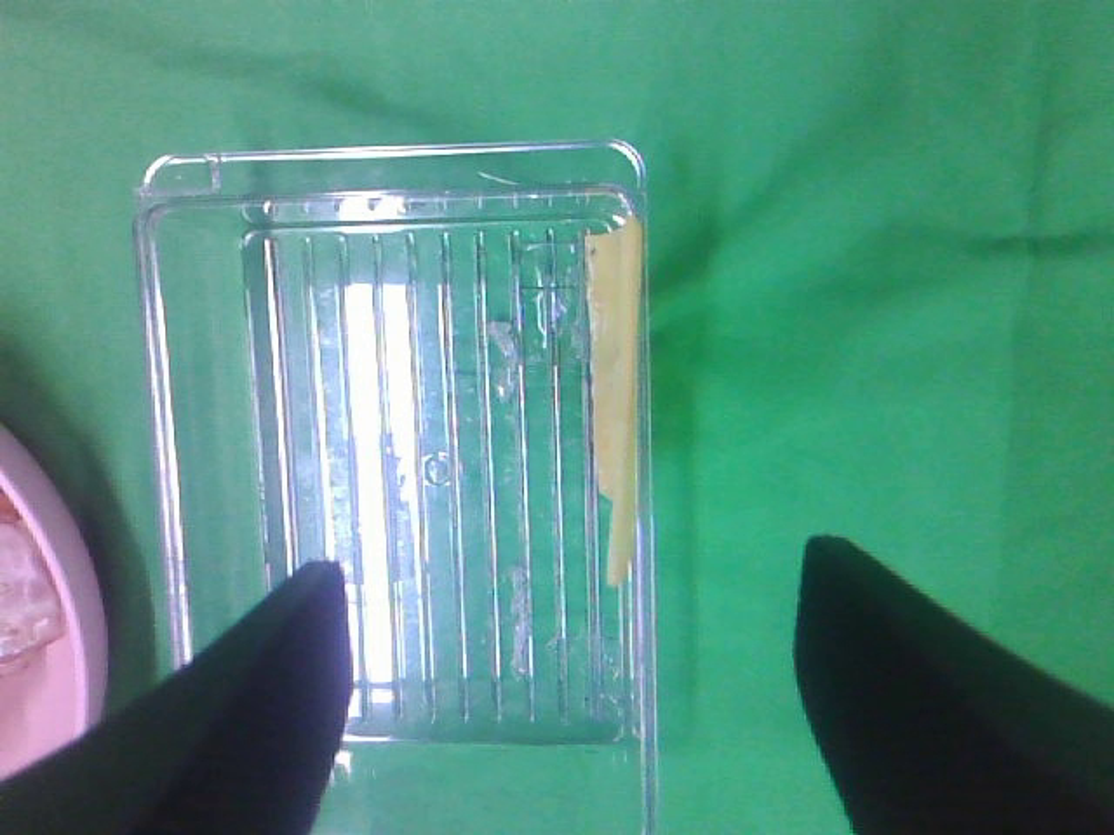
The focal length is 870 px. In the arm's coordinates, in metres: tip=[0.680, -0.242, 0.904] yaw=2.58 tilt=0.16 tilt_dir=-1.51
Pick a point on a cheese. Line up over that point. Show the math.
Cheese: at (613, 400)
Going straight down, the gripper lands at: (591, 366)
Gap right in the image: about 0.007 m
Gap up in the image: about -0.009 m
Image right, in the arm's axes = (cos(yaw), sin(yaw)) = (cos(2.58), sin(2.58)) = (-0.846, 0.533)
Image up, in the arm's axes = (-sin(yaw), cos(yaw)) = (-0.533, -0.846)
Move = gap right * image right + gap up * image up = 0.007 * (-0.846, 0.533) + (-0.009) * (-0.533, -0.846) = (-0.001, 0.011) m
New position = tip + move = (0.680, -0.242) + (-0.001, 0.011) = (0.679, -0.231) m
Length of the move = sqrt((-0.001)^2 + 0.011^2) = 0.011 m
Lined up before the move (within 0.02 m)? 0.011 < 0.02, so yes
